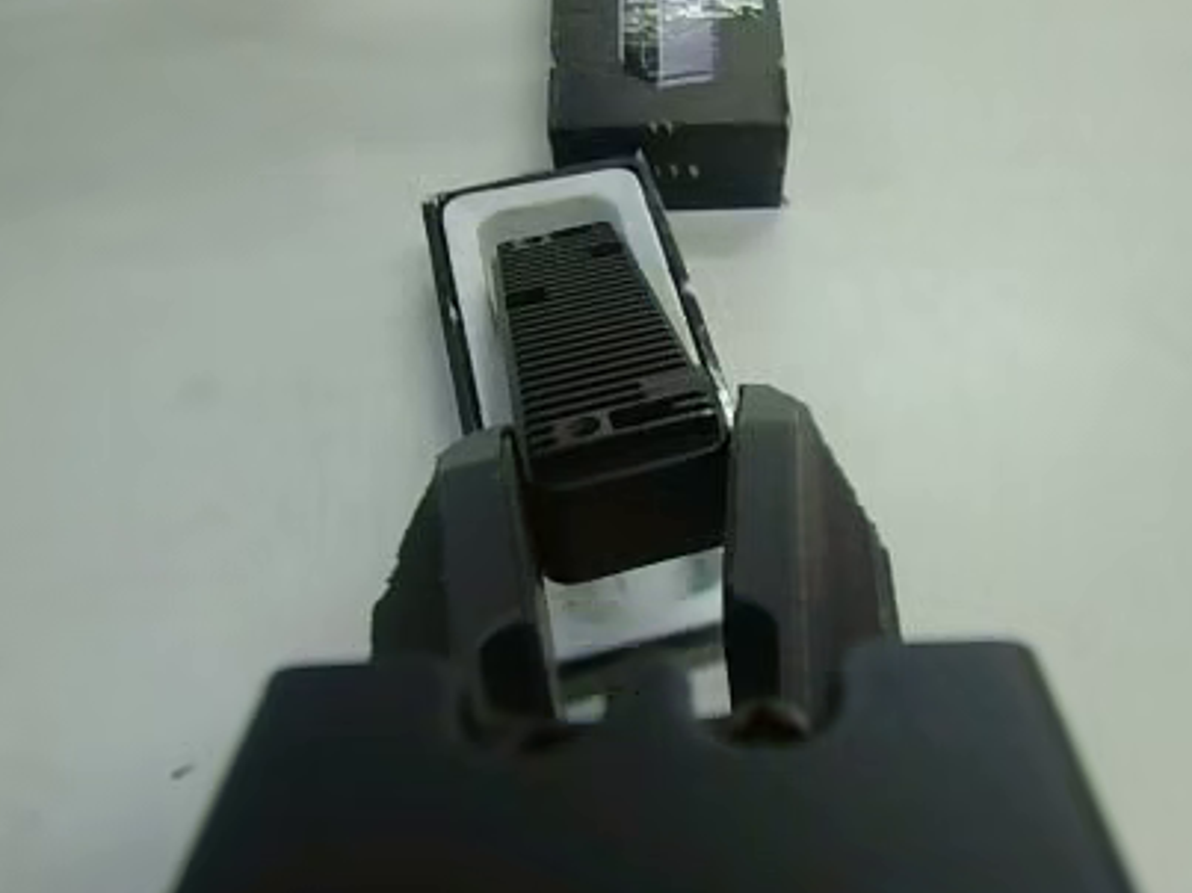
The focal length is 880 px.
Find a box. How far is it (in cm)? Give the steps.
Pixel: (669, 25)
Edges: (554, 17), (779, 17)
Size in pixels = 779 - 554 = 225 px
Actual size: about 5.3 cm
Distance = focal length * actual size / size in pixels = 880 * 5.3 / 225 = 20.7 cm
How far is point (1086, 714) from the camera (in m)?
0.158
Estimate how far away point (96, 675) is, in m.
0.161
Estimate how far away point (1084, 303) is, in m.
0.200
